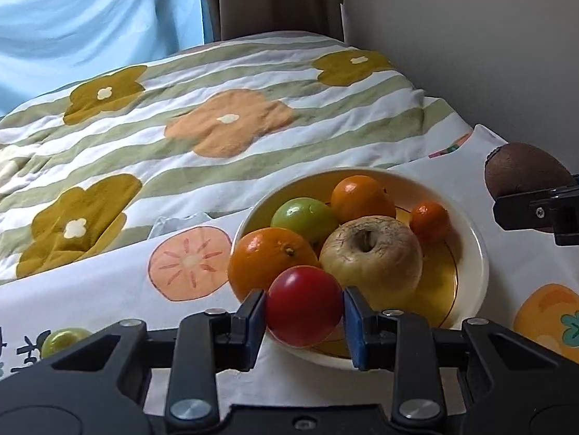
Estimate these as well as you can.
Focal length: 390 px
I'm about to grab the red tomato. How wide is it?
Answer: I'd estimate 2.9 centimetres.
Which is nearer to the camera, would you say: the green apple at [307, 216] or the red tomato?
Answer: It looks like the red tomato is nearer.
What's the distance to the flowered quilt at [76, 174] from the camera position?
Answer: It's roughly 74.8 centimetres from the lens.
